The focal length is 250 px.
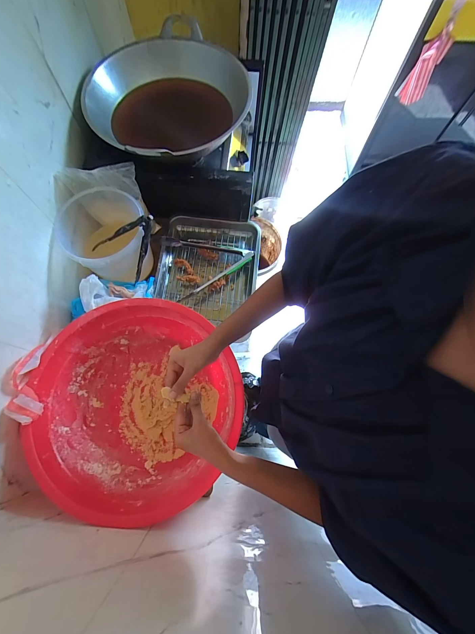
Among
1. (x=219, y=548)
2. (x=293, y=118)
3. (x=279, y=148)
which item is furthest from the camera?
(x=279, y=148)

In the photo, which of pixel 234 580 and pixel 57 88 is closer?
pixel 234 580

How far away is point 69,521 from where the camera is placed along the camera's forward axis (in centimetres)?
41.9

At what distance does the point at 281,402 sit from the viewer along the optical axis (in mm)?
387

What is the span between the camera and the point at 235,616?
25.2cm

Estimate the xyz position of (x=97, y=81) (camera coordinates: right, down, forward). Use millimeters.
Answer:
(-334, -546, 632)

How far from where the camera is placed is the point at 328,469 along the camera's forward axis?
0.254 metres

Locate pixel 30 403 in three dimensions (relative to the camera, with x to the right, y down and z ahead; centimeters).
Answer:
(-39.1, 16.7, 44.6)

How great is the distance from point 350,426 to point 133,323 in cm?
53.0

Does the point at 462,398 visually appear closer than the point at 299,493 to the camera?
Yes

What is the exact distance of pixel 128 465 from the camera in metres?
0.560

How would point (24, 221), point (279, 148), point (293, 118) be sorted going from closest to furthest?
1. point (24, 221)
2. point (293, 118)
3. point (279, 148)

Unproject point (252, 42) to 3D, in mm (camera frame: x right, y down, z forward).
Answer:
(39, -837, 864)

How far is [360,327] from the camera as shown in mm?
234

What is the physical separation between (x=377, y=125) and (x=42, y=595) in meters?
2.009

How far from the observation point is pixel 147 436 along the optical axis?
1.958 feet

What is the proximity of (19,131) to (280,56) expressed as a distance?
2.840ft

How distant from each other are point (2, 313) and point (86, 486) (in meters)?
0.372

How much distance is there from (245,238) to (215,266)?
13.1cm

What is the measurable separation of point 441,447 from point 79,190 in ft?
2.599

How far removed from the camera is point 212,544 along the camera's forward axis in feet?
1.268

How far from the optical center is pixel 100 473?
514 millimetres

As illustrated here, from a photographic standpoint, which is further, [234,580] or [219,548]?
[219,548]
